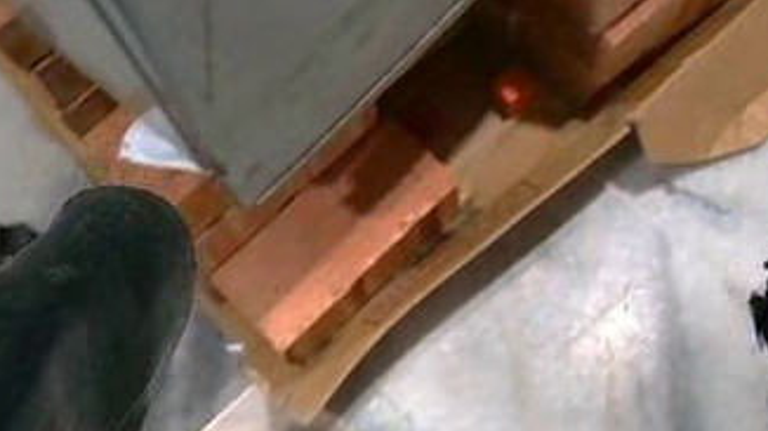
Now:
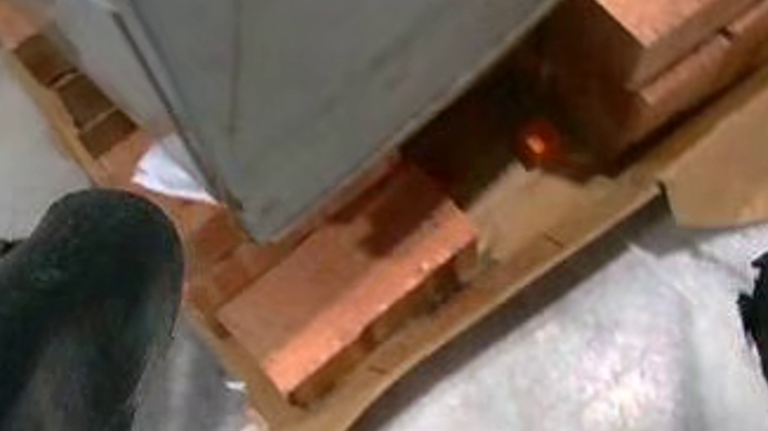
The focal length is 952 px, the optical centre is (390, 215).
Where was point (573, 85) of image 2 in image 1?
[541, 34]
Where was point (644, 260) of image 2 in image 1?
[620, 198]
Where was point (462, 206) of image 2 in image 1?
[442, 158]
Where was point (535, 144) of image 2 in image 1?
[509, 94]
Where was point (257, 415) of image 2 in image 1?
[258, 375]
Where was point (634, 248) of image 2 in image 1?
[610, 187]
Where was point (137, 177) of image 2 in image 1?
[123, 152]
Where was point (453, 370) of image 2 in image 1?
[443, 317]
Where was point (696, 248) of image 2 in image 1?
[670, 184]
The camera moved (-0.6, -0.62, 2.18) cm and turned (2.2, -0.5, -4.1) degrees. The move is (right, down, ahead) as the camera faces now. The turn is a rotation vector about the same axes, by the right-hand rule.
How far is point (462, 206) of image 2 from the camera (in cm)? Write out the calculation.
Match in image 1: (442, 158)
Lens distortion: small
Without the rotation = (442, 158) rotated by (-2.2, 0.5, 4.1) degrees = (453, 199)
Parallax in x = 453 - 462 = -9 px, too small to triangulate
Depth ~ 80.0 cm
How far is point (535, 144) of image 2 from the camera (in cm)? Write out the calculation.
Match in image 1: (509, 94)
Lens distortion: small
Without the rotation = (509, 94) rotated by (-2.2, 0.5, 4.1) degrees = (524, 140)
Parallax in x = 524 - 535 = -11 px
Pixels from centre = 524 - 390 = 134 px
Depth = (focal length * move right - pixels from centre * move ahead) / parallax = (952 * (-0.6) - 134 * 2.18) / (-11) = (-571.2 - 292.12) / (-11) = -863.32 / (-11) = 78.5 cm
